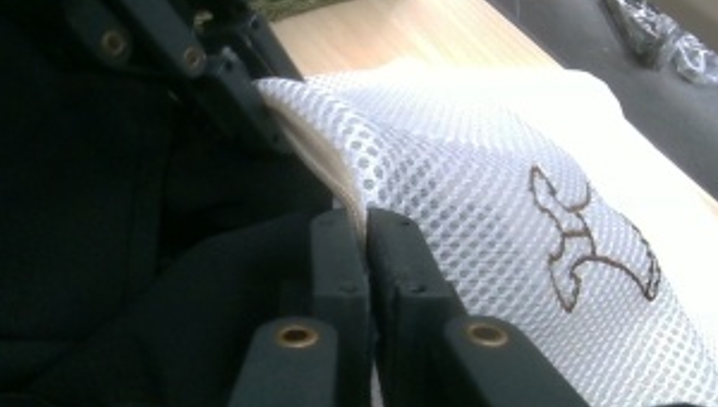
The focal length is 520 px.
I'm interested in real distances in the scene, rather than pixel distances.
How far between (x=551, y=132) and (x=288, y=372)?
377 millimetres

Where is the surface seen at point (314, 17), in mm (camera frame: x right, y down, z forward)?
(-35, -144, 405)

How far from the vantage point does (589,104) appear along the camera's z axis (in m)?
0.435

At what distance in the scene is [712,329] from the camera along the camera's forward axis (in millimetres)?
331

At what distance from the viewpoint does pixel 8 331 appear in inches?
6.56

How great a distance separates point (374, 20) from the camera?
424mm

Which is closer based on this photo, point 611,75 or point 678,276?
point 678,276

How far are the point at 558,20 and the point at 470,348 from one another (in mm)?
2050

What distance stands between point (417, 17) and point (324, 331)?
0.410m

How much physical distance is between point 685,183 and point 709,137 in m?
1.600

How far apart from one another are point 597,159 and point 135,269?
338mm

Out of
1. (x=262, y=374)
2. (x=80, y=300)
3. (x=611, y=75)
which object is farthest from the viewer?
(x=611, y=75)

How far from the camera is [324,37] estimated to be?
39.4cm

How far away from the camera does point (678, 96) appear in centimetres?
183.1

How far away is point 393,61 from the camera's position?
39.9cm

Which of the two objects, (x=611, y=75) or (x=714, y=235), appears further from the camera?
(x=611, y=75)

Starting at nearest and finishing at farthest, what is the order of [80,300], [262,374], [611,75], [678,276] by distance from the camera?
[262,374], [80,300], [678,276], [611,75]

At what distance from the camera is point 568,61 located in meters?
1.756

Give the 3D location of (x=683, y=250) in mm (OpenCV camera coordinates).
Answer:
(215, 31, 366)

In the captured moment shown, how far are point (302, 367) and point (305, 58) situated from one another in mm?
337

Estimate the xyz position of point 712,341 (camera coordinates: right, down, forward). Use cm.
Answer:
(20.8, 8.2, 32.6)

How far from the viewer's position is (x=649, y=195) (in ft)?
1.277

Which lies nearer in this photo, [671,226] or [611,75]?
[671,226]
